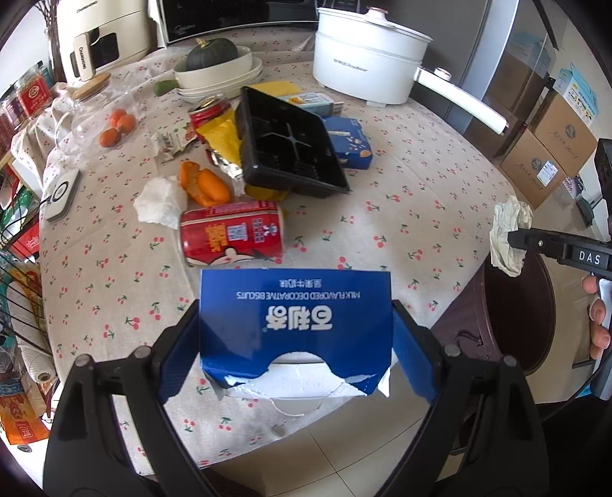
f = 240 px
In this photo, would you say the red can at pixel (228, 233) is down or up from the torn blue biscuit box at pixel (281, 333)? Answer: Up.
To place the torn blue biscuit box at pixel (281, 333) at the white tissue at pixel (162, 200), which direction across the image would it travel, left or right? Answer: Left.
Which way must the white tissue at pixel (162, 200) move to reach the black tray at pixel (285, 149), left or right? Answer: Right.
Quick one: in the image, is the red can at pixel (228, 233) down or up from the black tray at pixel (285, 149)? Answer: Down.
